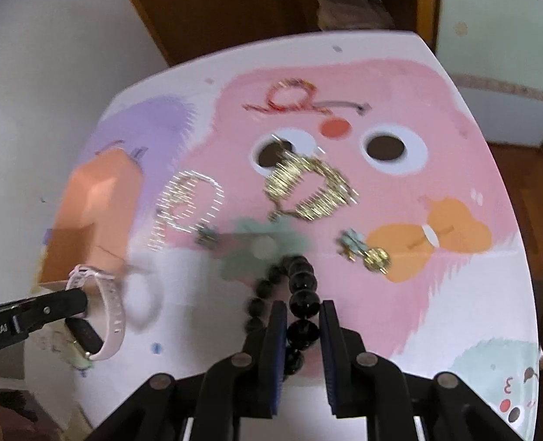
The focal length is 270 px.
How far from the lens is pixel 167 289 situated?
0.23 metres

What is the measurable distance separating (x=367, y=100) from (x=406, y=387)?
11.82 inches

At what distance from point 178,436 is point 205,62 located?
54.4 centimetres

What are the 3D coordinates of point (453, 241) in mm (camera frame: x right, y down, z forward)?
(146, 15, 178)

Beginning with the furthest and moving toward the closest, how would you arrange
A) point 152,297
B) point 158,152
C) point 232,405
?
1. point 158,152
2. point 152,297
3. point 232,405

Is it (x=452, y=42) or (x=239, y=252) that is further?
(x=452, y=42)

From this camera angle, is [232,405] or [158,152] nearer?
[232,405]

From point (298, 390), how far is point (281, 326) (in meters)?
0.10

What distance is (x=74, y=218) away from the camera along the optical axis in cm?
31.1

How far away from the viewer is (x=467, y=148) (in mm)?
214

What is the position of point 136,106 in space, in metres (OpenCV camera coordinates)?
(-0.269, -0.225, 0.442)

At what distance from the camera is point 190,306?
0.22 m

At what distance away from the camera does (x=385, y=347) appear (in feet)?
0.52

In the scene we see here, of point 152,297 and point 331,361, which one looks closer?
point 331,361

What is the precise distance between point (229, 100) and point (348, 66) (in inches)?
6.87

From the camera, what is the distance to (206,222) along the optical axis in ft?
0.83

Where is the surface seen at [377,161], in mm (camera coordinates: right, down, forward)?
(98, -57, 234)

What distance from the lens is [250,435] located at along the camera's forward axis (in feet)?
0.50

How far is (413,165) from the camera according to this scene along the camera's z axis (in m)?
0.22

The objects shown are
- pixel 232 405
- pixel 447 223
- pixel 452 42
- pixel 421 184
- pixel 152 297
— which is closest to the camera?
pixel 232 405

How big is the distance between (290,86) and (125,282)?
1.015 feet

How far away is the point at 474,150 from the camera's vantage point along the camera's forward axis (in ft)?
0.69

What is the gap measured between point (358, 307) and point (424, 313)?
0.166ft
